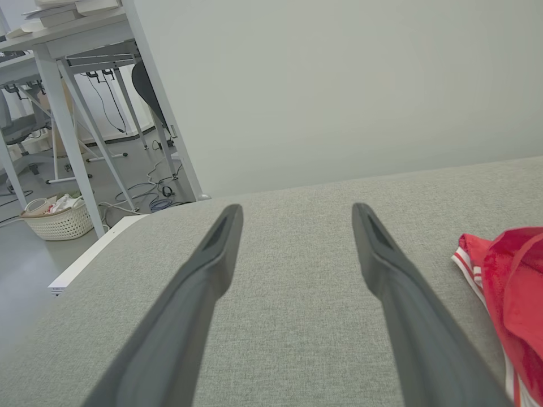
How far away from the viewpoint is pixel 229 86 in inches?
26.09

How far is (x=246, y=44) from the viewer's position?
604 mm

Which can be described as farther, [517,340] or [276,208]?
[276,208]

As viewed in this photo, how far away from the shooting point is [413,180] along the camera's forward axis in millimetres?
432

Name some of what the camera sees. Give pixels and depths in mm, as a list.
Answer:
- basket (57, 217): 1330 mm

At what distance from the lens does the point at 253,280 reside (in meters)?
0.31

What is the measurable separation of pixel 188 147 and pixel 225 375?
659 millimetres

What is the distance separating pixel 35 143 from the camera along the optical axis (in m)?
2.60

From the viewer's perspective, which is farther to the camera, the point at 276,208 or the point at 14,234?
the point at 14,234

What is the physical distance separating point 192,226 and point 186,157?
40.1cm

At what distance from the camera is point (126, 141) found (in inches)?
110.51

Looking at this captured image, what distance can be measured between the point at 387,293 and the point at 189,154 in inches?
30.86

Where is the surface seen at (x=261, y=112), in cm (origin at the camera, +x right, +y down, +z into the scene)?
(-2.4, -22.7, 68.3)

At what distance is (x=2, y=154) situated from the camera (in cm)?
150.7

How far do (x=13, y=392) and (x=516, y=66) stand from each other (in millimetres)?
918

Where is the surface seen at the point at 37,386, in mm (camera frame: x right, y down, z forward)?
(-218, 172, 260)

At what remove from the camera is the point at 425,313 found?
0.06m

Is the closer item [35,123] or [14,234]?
[14,234]
